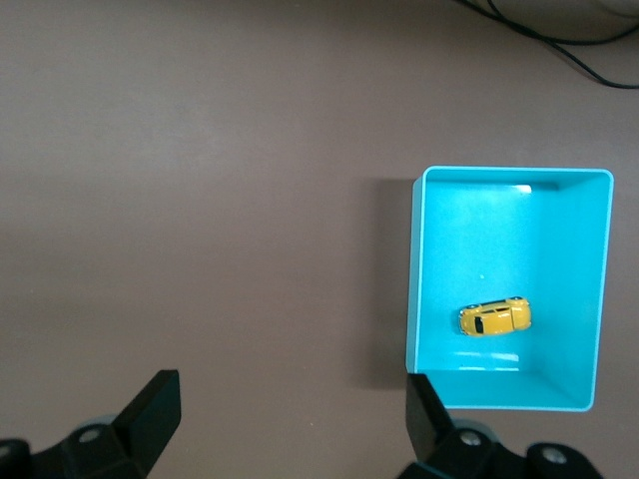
the yellow beetle car end-to-end length (m): 0.10
the yellow beetle car breadth (m): 0.05
depth of the yellow beetle car (m): 0.57
